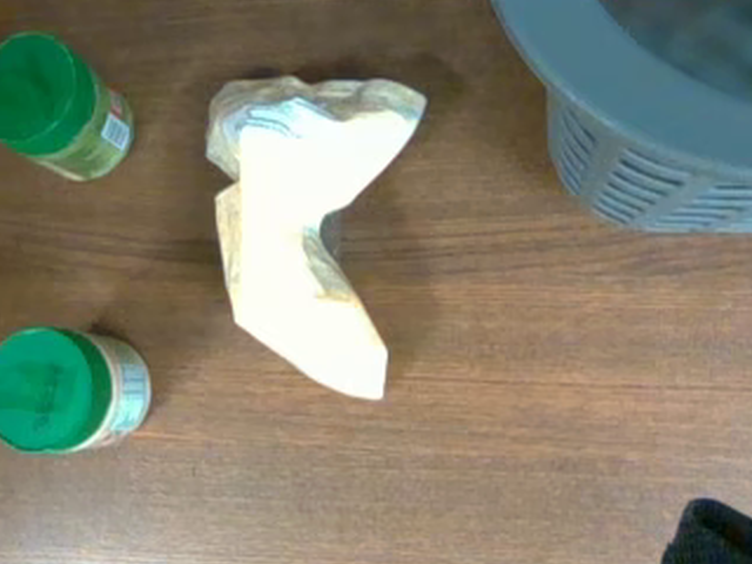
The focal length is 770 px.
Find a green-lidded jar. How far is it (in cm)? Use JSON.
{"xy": [48, 106], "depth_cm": 42.5}
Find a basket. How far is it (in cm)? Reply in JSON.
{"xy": [715, 137], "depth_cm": 17.3}
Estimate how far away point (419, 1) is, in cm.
47.0
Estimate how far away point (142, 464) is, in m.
0.467
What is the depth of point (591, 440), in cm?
41.1
